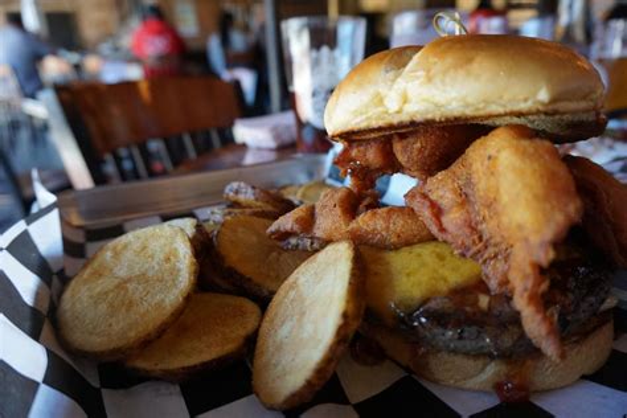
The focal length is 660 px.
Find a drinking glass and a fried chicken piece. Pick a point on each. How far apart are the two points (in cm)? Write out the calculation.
Drinking glass: pixel (318, 69), depth ≈ 57.7 cm
Fried chicken piece: pixel (505, 218), depth ≈ 25.7 cm
Difference across the image ≈ 14.4 cm
Depth difference = 57.7 − 25.7 = 32.0 cm
Straight-line distance = √(difference across the image² + depth difference²) = √(14.4² + 32.0²) = 35.1 cm
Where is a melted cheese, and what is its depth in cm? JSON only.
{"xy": [413, 277], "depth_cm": 29.0}
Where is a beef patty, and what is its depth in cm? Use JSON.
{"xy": [500, 319], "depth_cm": 27.5}
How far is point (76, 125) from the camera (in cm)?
57.9
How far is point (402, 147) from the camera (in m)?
0.31
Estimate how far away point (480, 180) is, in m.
0.27
